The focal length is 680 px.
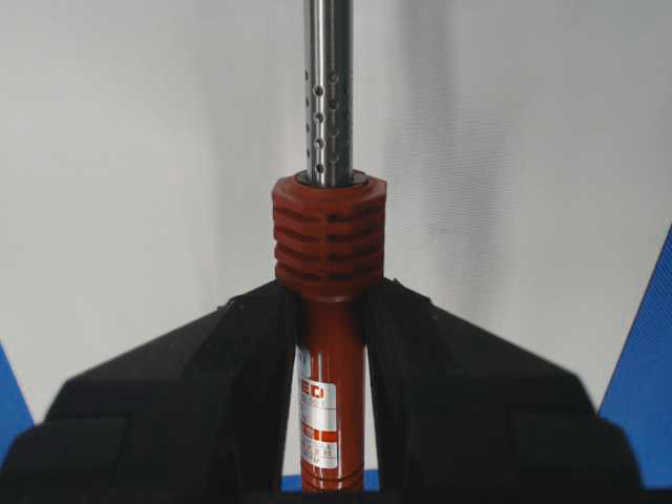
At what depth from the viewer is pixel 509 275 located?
235mm

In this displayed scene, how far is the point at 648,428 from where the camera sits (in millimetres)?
303

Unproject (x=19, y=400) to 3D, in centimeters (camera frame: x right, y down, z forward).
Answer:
(-11.7, 5.2, 25.6)

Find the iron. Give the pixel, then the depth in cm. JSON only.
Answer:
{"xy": [333, 314], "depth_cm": 14.6}

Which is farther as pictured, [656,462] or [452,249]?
[656,462]

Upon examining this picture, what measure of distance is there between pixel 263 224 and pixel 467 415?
14.1 centimetres

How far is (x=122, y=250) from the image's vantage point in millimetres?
213

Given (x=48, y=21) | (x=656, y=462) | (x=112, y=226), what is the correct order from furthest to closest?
1. (x=656, y=462)
2. (x=112, y=226)
3. (x=48, y=21)

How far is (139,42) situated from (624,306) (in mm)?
188

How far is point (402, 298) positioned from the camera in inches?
5.03

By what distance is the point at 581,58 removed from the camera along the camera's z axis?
7.28 inches

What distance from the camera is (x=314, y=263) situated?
5.56 inches

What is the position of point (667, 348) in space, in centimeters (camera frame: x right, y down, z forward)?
(13.3, 3.4, 26.9)

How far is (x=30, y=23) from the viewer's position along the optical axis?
166mm

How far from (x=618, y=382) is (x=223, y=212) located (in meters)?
0.18

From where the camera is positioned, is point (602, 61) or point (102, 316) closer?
point (602, 61)

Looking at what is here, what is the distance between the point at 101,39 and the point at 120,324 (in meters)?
0.10

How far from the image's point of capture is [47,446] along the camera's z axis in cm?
7.4
